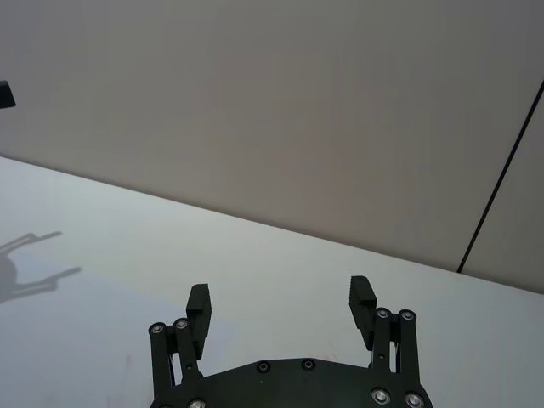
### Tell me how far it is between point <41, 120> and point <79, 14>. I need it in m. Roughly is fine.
0.21 m

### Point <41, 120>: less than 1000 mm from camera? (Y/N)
Y

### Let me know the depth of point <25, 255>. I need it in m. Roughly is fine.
0.41 m

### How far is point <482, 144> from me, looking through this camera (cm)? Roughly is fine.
35 cm

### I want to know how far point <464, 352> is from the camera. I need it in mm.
337 mm

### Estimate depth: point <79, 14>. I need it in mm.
445 mm

